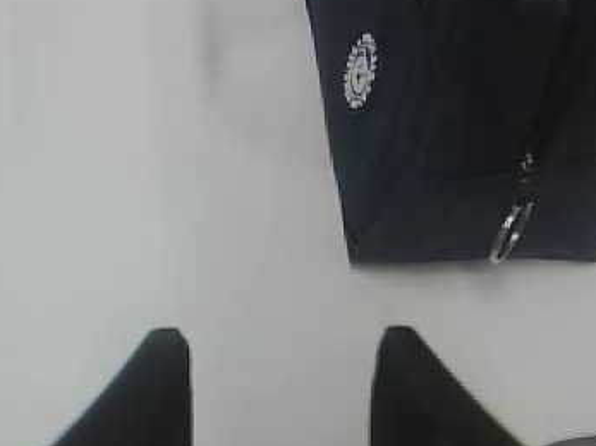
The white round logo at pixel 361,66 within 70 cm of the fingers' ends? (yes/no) yes
